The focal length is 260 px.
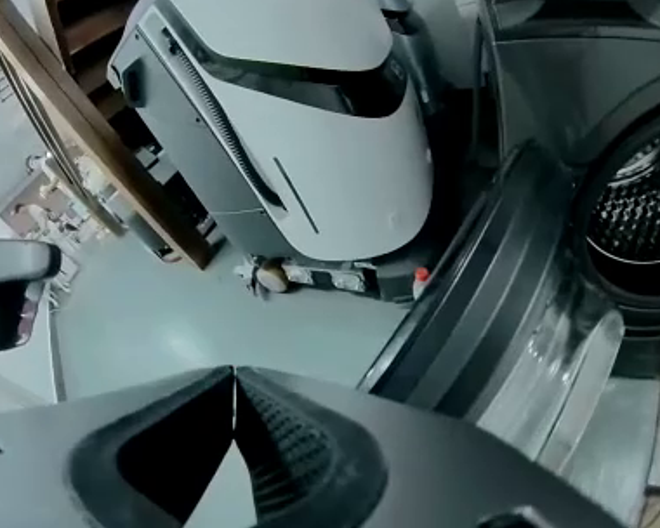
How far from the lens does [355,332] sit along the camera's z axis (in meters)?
0.911

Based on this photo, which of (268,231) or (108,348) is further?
(108,348)

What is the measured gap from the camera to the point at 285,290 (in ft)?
3.625

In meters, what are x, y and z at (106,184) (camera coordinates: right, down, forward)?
(-1.241, -0.441, 1.079)

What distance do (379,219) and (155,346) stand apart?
1.284m

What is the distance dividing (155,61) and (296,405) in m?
0.678

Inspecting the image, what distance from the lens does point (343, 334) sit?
0.921 meters

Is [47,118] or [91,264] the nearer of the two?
[47,118]

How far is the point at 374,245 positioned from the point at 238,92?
484mm

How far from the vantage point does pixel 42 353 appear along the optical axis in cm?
114.3

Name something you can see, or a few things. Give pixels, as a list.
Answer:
- door (501,287)

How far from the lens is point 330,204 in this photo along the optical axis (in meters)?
0.616

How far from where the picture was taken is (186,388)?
7.9 cm

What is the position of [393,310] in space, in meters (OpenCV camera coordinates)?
(0.210, 0.150, 0.901)

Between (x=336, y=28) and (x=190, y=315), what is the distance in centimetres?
133.7

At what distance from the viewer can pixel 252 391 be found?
0.306ft

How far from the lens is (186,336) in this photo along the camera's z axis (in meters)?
1.156

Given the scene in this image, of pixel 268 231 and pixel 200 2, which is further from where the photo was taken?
pixel 268 231
